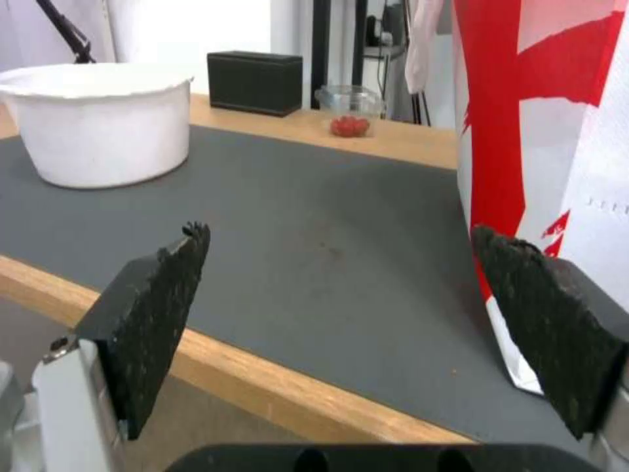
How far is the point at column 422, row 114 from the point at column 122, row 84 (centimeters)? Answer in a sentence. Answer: The segment joining the point at column 422, row 114 and the point at column 122, row 84 has a length of 272.4 centimeters.
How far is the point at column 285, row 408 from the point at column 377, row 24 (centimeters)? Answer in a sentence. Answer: The segment joining the point at column 285, row 408 and the point at column 377, row 24 has a length of 210.6 centimeters.
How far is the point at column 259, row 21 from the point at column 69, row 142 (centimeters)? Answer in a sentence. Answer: The segment joining the point at column 259, row 21 and the point at column 69, row 142 has a length of 58.8 centimeters.
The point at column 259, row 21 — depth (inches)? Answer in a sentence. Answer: Looking through the camera, the point at column 259, row 21 is about 32.6 inches away.
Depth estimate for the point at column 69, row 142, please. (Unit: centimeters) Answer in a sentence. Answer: The distance between the lens and the point at column 69, row 142 is 36.5 centimeters.
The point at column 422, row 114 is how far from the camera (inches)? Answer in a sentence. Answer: From the lens, the point at column 422, row 114 is about 112.3 inches away.
